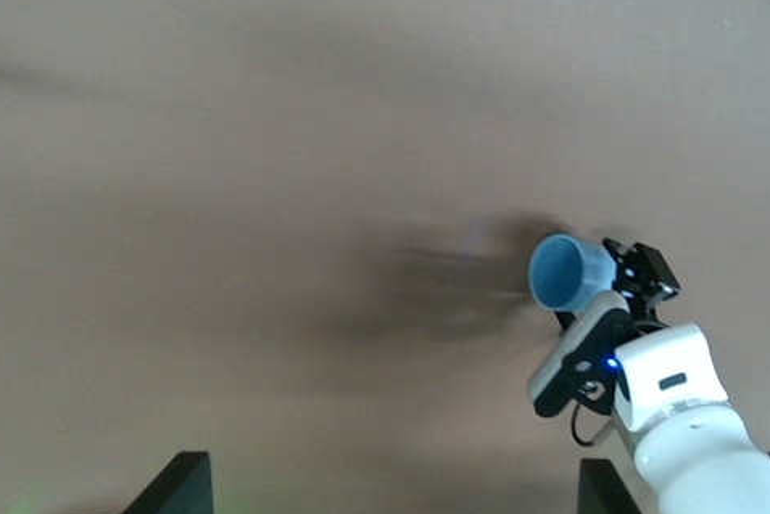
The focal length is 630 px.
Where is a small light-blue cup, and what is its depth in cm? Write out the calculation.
Location: (571, 269)
Opposite edges: (529, 272), (614, 272)
Apparent size = 614 - 529 = 85 px
Real size ~ 8.3 cm
Distance = focal length * real size / apparent size = 630 * 8.3 / 85 = 61.5 cm
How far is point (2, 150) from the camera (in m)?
0.45
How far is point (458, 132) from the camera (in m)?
0.58
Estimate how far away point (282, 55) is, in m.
0.49
